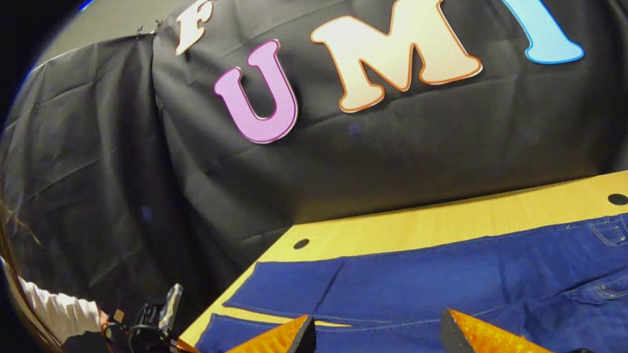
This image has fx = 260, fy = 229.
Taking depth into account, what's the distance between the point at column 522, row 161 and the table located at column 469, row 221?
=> The table located at column 469, row 221 lies at a distance from the point at column 522, row 161 of about 228 mm.
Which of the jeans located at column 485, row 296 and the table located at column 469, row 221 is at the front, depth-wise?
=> Of the jeans located at column 485, row 296 and the table located at column 469, row 221, the one in front from the camera's view is the jeans.
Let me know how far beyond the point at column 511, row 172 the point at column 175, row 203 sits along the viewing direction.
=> In this image, the point at column 175, row 203 is behind the point at column 511, row 172 by roughly 379 mm.
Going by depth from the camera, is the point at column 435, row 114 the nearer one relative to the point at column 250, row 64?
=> yes
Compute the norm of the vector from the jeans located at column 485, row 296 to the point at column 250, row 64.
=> Taking depth into account, the jeans located at column 485, row 296 and the point at column 250, row 64 are 818 mm apart.
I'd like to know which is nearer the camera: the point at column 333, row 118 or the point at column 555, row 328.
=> Of the point at column 333, row 118 and the point at column 555, row 328, the camera is closer to the point at column 555, row 328.
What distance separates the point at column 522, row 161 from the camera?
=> Measured from the camera, the point at column 522, row 161 is 464 mm away.
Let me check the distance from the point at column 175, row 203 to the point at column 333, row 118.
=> Between the point at column 175, row 203 and the point at column 333, row 118, the distance is 679 mm.
